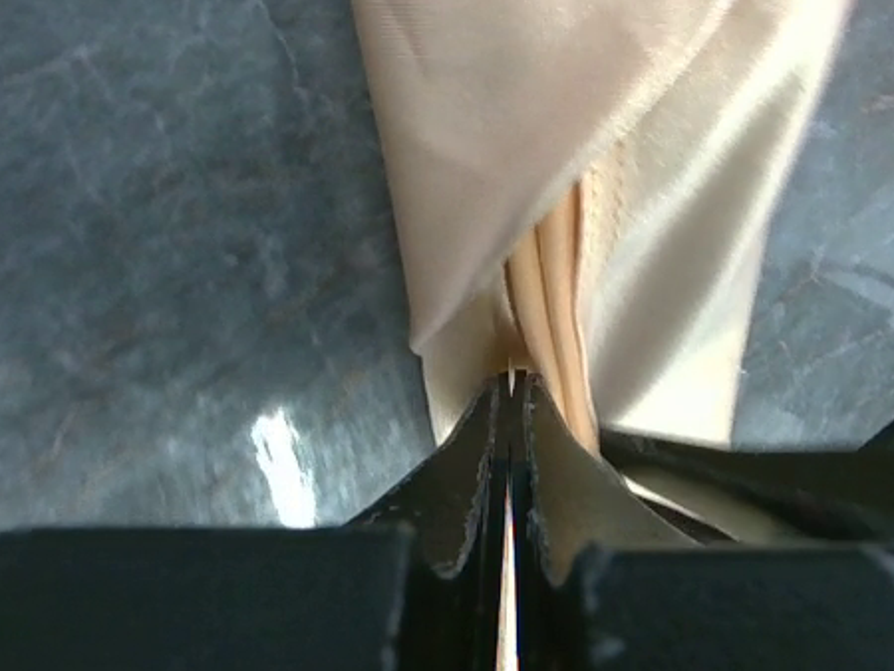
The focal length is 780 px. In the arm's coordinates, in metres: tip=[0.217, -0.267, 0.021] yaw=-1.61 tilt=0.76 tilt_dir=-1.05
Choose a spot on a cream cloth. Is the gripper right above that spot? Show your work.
Cream cloth: at (602, 0)
Where the gripper would land: (473, 365)
Error right in the image ≈ 0.006 m
Error up in the image ≈ 0.072 m
Image right, in the arm's axes = (cos(yaw), sin(yaw)) = (cos(-1.61), sin(-1.61)) = (-0.039, -0.999)
Image up, in the arm's axes = (-sin(yaw), cos(yaw)) = (0.999, -0.039)
Move = error right × image right + error up × image up = 0.006 × (-0.039, -0.999) + 0.072 × (0.999, -0.039) = (0.072, -0.009) m
Target = tip + move = (0.217, -0.267) + (0.072, -0.009) = (0.289, -0.276) m
Distance to move = √(0.072² + (-0.009)²) = 0.073 m
Lined up (within 0.02 m)? 0.073 ≥ 0.02, so no
